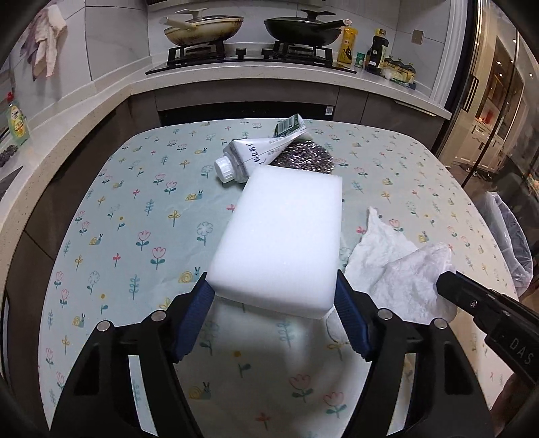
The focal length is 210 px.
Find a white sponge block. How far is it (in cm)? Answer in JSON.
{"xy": [279, 236], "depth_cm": 11.8}
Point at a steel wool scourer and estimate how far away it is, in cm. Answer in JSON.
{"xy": [303, 156], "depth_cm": 21.7}
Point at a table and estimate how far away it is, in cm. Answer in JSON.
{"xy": [134, 201], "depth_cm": 21.7}
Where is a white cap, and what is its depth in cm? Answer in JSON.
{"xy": [224, 169], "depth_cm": 21.1}
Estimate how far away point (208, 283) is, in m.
0.107
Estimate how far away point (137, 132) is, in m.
0.553
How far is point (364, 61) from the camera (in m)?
0.803
